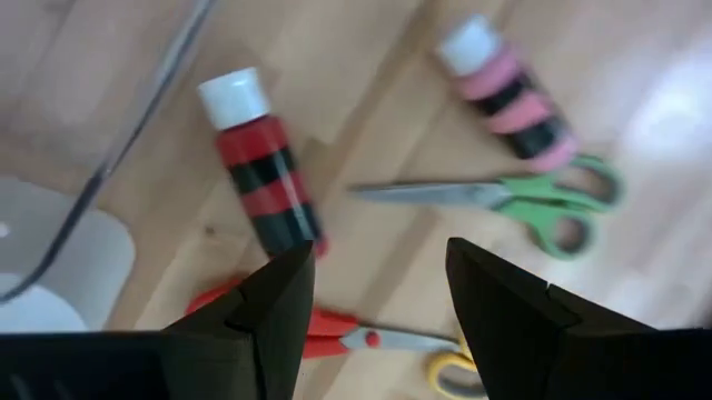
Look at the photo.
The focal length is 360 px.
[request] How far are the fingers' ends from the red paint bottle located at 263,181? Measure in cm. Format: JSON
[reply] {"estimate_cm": 8.4}
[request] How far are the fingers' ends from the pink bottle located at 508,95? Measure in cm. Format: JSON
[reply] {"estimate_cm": 12.7}
